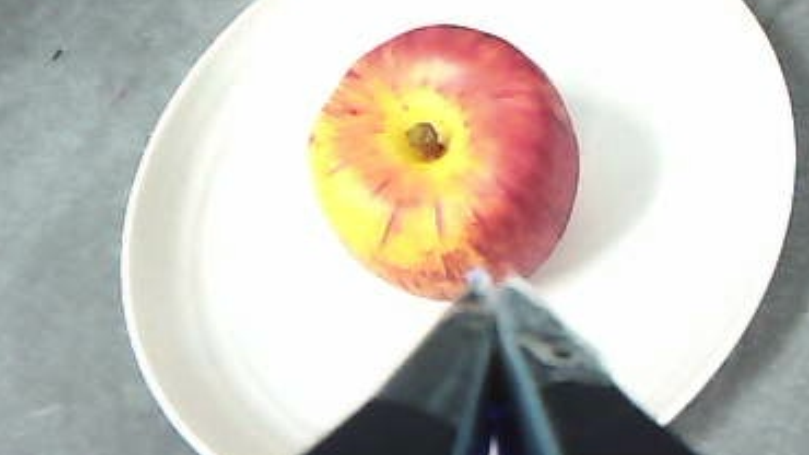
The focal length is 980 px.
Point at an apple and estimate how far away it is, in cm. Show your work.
Position in the image: (442, 141)
Edges: (320, 199), (568, 121)
Size in pixels = sqrt((568 - 320)^2 + (199 - 121)^2) = 260 px
Actual size ≈ 6.6 cm
Distance from the camera = focal length * actual size / size in pixels = 980 * 6.6 / 260 = 24.9 cm
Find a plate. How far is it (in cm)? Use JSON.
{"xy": [263, 333], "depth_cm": 29.2}
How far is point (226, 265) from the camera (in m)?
0.306
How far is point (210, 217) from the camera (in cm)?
31.4
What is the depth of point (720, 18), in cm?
29.2
